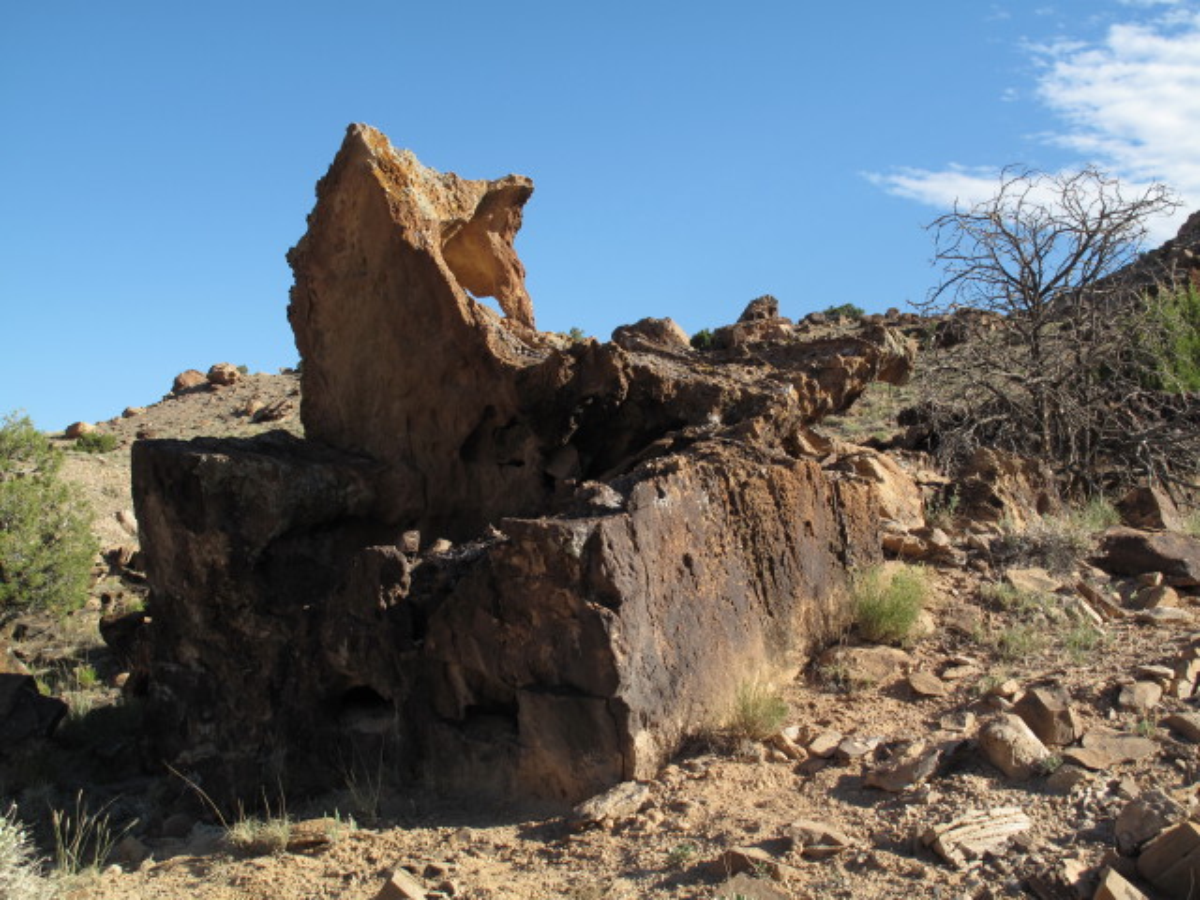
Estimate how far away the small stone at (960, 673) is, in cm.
643.2
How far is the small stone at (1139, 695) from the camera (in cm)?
554.3
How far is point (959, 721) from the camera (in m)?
5.60
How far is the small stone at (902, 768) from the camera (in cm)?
495.3
